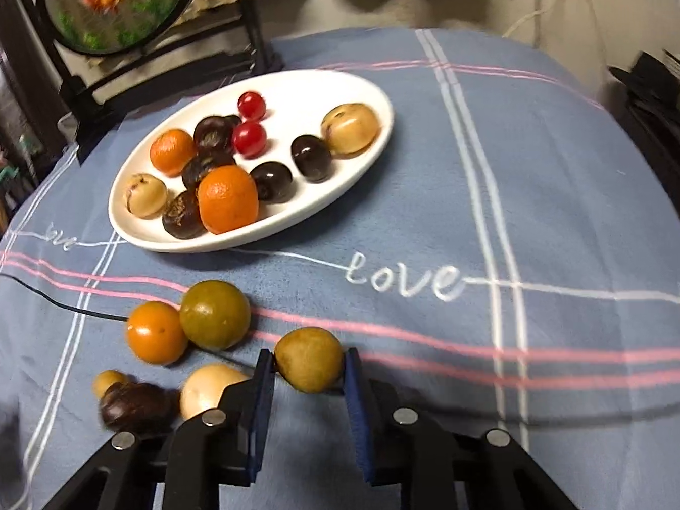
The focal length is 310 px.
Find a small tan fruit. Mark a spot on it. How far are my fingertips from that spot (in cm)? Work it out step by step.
Where the fingertips would meet: at (313, 365), depth ≈ 12.9 cm
Small tan fruit: at (308, 359), depth ≈ 11.7 cm
Forward = object depth - fingertip depth = 11.7 - 12.9 = -1.2 cm
Right of the fingertips ≈ -0.2 cm
Down from the fingertips ≈ -0.6 cm
Straight-line distance = sqrt(forward^2 + right^2 + down^2) = sqrt((-1.2)^2 + (-0.2)^2 + (-0.6)^2) = 1.4 cm
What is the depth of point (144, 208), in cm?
22.2
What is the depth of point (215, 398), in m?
0.124
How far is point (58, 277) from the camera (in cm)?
24.5
